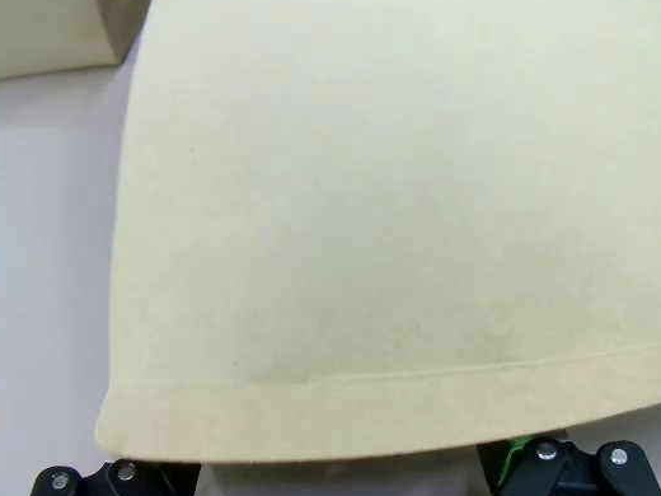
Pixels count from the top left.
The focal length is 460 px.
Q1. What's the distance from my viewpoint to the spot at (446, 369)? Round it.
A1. 11 centimeters

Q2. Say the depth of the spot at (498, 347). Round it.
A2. 11 centimeters

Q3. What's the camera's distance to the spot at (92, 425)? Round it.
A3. 14 centimeters

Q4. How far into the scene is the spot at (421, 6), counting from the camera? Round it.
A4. 14 centimeters

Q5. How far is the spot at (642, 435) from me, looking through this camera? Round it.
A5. 14 centimeters

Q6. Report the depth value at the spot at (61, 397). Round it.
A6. 14 centimeters

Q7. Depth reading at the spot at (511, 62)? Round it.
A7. 13 centimeters

